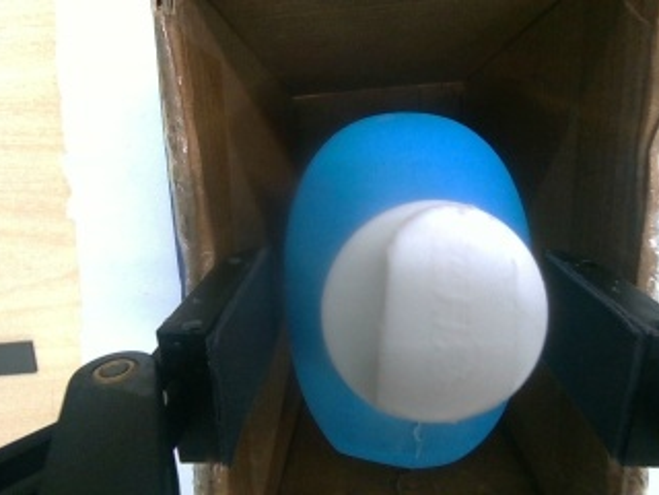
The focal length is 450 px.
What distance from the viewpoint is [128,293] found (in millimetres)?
270

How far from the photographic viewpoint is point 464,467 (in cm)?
15.3

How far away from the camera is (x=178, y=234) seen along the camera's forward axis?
94 mm

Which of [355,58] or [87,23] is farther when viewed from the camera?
[87,23]

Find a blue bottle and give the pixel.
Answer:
(392, 186)

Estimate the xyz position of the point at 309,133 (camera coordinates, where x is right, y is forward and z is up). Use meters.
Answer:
(-0.010, 0.236, 0.060)

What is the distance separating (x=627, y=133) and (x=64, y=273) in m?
0.301

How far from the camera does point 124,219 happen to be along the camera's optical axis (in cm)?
26.5

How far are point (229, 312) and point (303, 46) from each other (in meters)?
0.087

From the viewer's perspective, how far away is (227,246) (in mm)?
93

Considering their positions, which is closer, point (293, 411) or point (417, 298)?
point (417, 298)

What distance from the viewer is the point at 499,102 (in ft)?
0.554

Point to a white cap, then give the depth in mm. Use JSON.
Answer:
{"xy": [433, 310], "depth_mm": 48}

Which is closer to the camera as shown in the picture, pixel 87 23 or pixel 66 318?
pixel 87 23

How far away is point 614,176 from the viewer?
0.309 feet

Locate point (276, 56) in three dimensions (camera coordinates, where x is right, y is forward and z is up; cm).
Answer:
(-1.6, 14.1, 6.0)

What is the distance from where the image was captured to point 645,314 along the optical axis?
2.55 inches

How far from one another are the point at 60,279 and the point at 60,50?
13.4 cm

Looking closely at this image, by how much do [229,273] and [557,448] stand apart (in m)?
0.091
